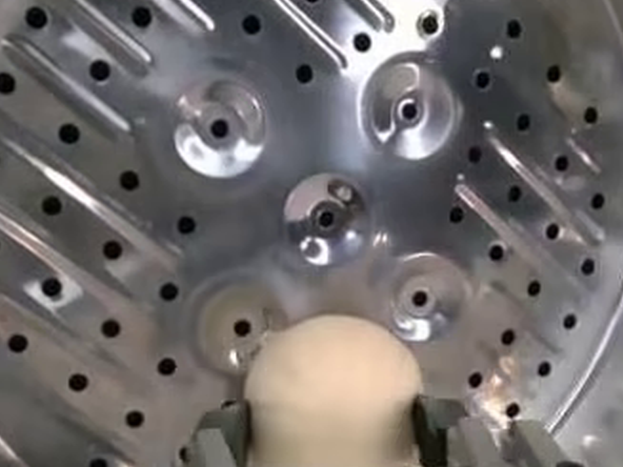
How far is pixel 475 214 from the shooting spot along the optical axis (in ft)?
0.85

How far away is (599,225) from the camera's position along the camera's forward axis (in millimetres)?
248

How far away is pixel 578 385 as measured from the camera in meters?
0.26

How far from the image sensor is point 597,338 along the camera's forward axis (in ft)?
0.84

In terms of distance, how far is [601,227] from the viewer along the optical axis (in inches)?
9.78
